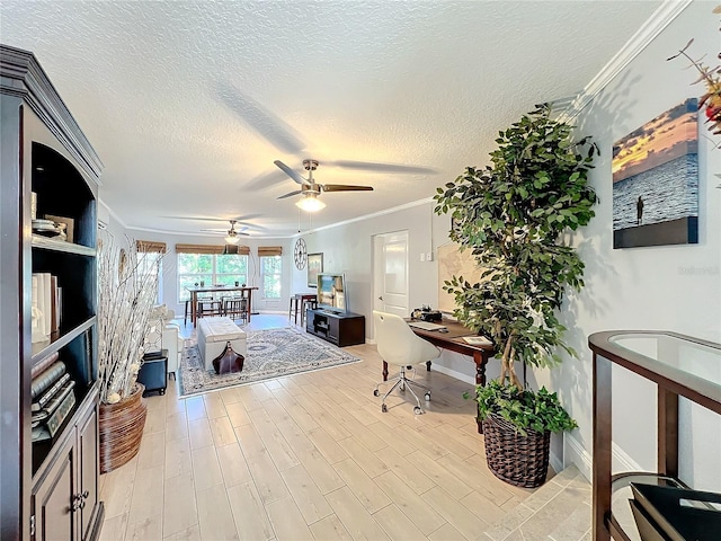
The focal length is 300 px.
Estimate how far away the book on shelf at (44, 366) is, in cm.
128.6
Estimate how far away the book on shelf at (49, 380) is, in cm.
126.3
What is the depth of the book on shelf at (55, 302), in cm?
129.9
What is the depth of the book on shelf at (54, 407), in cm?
118.6
